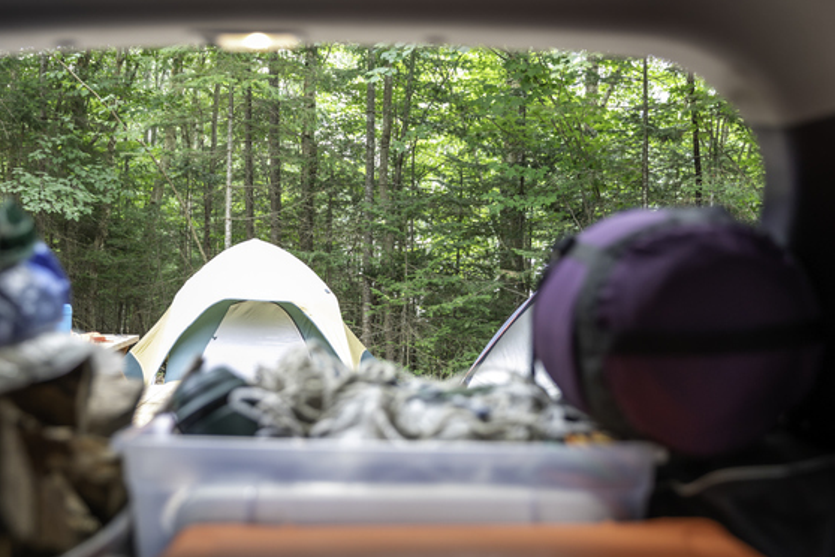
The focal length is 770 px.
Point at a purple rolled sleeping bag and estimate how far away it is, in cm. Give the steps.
Location: (677, 328)
Opposite edges: (536, 298), (817, 361)
Span in pixels = √((817 - 536)² + (361 - 298)²) = 288 px
Actual span ≈ 24.6 cm
Depth = focal length × actual span / span in pixels = 770 × 24.6 / 288 = 65.8 cm
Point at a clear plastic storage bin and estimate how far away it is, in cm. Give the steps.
Location: (371, 481)
Opposite edges: (129, 481), (650, 481)
Span in pixels = 650 - 129 = 521 px
Actual span ≈ 43.0 cm
Depth = focal length × actual span / span in pixels = 770 × 43.0 / 521 = 63.6 cm
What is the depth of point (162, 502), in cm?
63.5
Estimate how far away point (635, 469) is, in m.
0.65
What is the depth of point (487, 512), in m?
0.64
